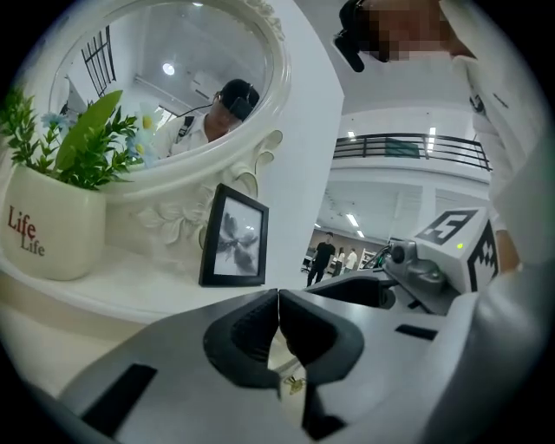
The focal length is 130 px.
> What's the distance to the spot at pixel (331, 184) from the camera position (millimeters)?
2885 mm from the camera.
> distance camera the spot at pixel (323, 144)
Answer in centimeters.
That's 52.2 cm.
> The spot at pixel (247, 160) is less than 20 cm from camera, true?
No.
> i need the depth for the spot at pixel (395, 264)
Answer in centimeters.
Roughly 11.0 cm.
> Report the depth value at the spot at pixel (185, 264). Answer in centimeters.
Depth: 18.7 cm.
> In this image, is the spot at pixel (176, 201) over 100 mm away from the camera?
Yes.
